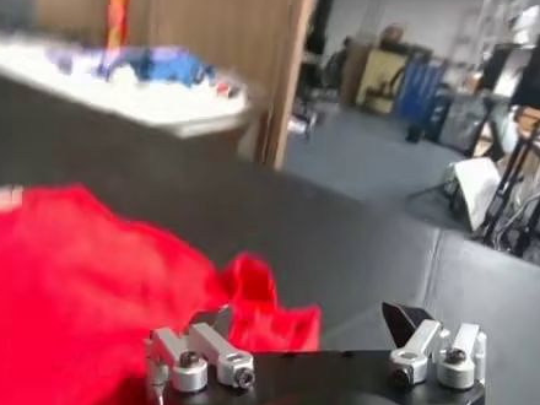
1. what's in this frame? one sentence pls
A robot gripper is over a dark table beside bright red fabric, with a cluttered white table and a messy room in the background.
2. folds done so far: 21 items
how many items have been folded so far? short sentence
21 items have been folded so far.
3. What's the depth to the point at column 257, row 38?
1.404 meters.
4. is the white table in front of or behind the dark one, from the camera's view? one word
Behind
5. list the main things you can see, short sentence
I can see red fabric, a dark tabletop, metal gripper parts, a white table with items on it, and a cluttered room with a grey floor.
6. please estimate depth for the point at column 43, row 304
0.218 meters.
